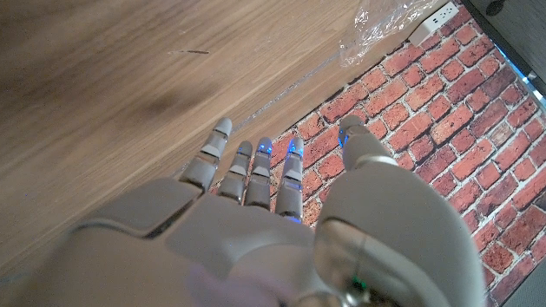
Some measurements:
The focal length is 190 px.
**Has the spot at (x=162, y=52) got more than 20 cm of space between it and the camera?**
No

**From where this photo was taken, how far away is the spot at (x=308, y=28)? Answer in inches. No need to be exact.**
Around 10 in

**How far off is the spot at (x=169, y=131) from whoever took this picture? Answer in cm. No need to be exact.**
Around 24 cm

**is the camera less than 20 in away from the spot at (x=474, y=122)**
No

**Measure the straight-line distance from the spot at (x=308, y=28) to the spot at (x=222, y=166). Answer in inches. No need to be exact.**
Around 14 in

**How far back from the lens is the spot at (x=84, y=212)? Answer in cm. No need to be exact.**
Around 26 cm

